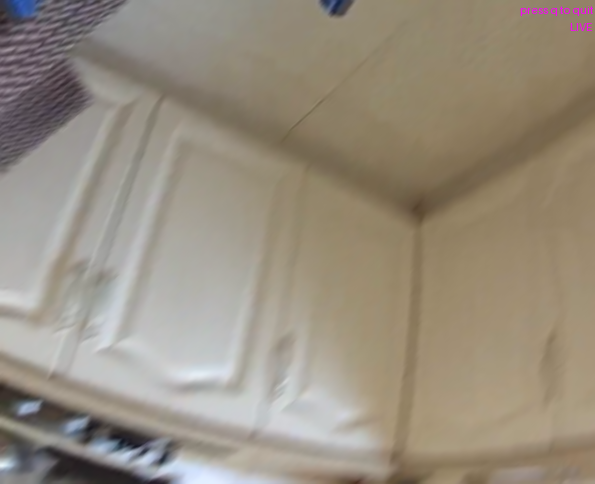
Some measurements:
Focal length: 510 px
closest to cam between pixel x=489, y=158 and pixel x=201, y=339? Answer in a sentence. Pixel x=201, y=339 is the nearer one.
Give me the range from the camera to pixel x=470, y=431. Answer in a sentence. It's about 1027 mm away.
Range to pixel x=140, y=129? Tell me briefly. 1047 mm or so.
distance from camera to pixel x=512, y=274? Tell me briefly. Close to 1106 mm.
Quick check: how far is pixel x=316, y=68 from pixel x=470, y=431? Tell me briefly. 880 mm
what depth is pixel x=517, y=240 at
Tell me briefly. Roughly 1122 mm.
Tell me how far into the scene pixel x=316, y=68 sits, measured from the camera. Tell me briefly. Around 1097 mm.
